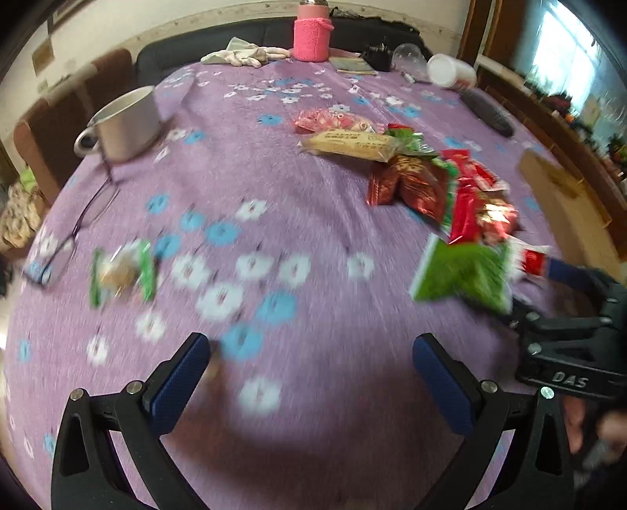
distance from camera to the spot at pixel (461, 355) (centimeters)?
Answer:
11.7 cm.
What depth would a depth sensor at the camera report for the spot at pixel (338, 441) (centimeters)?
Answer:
9.4 cm.
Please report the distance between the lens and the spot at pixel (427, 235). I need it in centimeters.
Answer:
16.1 cm.
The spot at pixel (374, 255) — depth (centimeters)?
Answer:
15.0 cm.
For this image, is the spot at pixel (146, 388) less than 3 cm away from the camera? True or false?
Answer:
False.
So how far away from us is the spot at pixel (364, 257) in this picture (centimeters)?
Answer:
14.9 cm.
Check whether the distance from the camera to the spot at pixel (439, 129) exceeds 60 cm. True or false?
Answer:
False.
